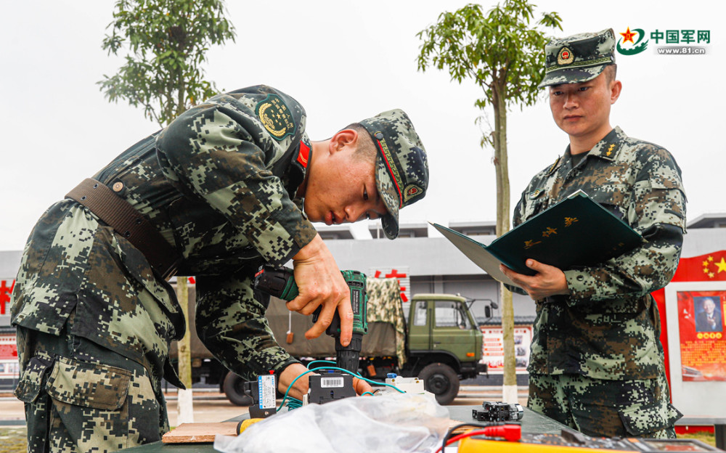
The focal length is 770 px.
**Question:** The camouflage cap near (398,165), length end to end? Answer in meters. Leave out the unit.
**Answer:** 0.27

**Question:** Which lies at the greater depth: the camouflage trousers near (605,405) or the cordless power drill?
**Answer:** camouflage trousers

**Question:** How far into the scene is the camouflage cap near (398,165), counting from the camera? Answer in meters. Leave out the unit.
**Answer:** 1.64

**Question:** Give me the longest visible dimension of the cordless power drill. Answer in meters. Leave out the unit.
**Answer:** 0.22

